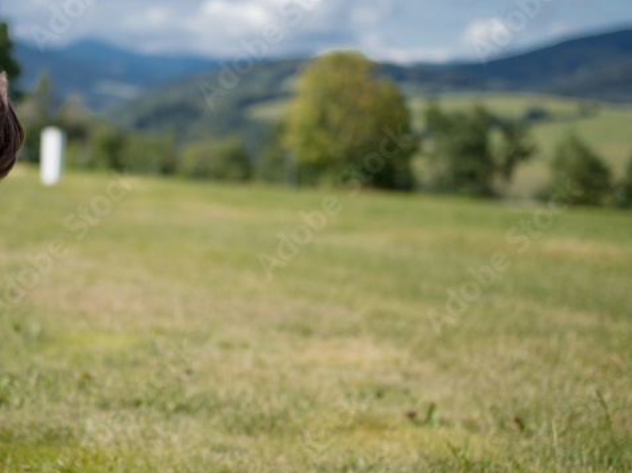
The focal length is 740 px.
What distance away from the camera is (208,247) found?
13.8 m

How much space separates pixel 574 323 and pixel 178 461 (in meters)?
6.61

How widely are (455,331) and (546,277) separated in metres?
6.18

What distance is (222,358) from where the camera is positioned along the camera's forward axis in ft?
20.7

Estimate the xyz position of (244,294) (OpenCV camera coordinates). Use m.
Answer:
(-0.94, 0.74, 9.46)

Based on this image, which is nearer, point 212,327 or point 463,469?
point 463,469

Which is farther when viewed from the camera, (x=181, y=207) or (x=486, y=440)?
(x=181, y=207)

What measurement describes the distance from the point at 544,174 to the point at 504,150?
22.8ft

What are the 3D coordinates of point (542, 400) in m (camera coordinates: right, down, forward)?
(1.66, 1.24, 5.96)

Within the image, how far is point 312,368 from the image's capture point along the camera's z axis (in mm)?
6334

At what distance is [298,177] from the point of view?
255 ft

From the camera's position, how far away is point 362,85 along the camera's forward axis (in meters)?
70.0

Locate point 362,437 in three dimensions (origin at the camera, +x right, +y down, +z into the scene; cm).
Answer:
(28, 129, 484)

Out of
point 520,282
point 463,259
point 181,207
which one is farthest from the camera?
point 181,207

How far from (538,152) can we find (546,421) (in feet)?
260

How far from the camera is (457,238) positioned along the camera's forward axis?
19.9 m

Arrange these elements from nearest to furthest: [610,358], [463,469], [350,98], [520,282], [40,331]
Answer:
[463,469], [40,331], [610,358], [520,282], [350,98]

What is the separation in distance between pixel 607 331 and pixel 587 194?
62.7 m

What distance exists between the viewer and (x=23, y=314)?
6.99 meters

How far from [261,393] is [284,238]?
11.4 meters

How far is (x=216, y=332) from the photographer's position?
7172mm

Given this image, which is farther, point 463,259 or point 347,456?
point 463,259

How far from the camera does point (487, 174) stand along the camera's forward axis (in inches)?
3132
